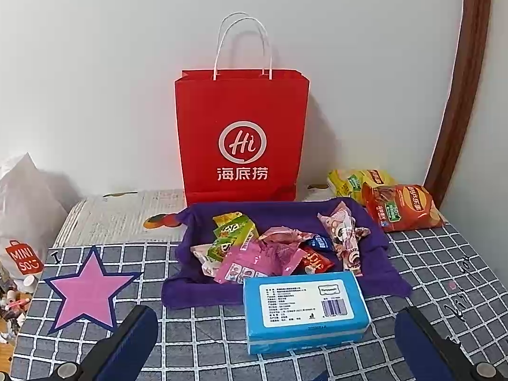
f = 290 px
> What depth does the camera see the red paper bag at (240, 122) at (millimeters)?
Roughly 470 mm.
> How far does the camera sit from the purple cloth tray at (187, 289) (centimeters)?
Roughly 38.5 cm.
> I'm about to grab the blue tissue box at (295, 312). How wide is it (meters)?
Looks like 0.096 m.
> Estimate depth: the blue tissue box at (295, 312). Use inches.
13.5 in, roughly.
